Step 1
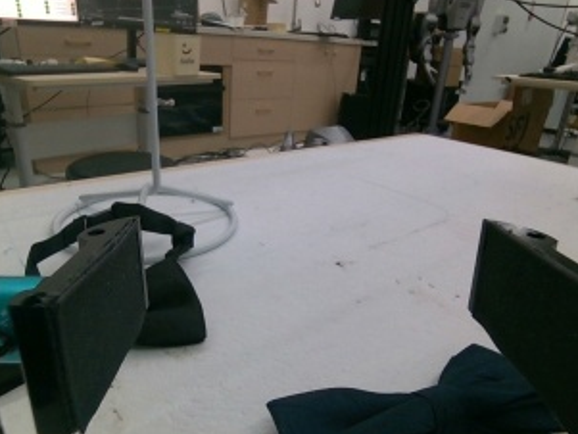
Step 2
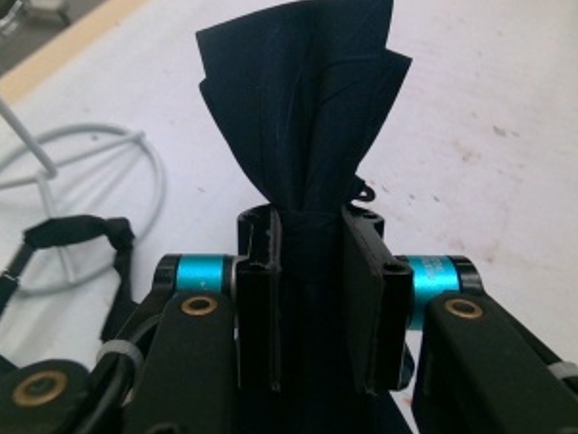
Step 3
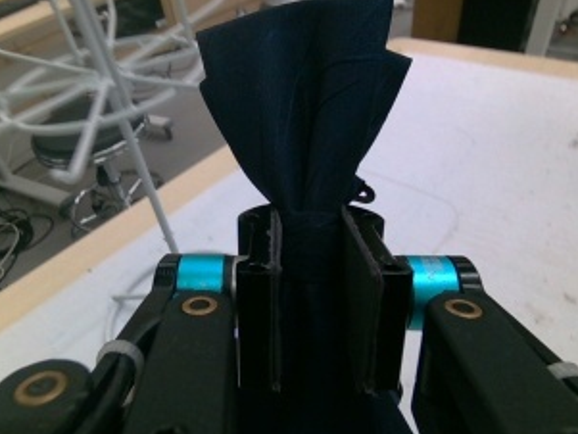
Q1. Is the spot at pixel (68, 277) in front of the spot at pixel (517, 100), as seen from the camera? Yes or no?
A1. yes

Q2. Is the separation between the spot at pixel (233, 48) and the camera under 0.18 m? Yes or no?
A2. yes

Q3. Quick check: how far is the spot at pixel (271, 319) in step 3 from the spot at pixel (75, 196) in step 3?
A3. 1.59 m

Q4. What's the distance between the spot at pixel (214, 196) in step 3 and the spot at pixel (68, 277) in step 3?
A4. 0.17 m

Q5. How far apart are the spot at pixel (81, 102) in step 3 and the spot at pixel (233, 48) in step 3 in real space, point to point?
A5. 1.32 m

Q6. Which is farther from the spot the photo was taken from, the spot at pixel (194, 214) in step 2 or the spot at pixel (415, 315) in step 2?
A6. the spot at pixel (194, 214) in step 2

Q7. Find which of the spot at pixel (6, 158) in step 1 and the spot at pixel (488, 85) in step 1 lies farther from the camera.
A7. the spot at pixel (488, 85) in step 1

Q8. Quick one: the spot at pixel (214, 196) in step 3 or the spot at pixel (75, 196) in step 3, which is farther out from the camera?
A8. the spot at pixel (75, 196) in step 3

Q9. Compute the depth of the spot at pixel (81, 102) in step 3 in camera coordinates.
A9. 1.21 m

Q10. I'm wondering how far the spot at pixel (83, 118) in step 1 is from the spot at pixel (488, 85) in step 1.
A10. 4.48 m

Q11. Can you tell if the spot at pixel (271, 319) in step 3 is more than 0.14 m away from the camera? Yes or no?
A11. no

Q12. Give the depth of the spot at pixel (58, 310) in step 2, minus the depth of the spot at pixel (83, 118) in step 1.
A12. -1.53 m

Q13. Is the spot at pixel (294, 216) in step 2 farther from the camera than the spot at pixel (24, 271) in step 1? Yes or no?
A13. no

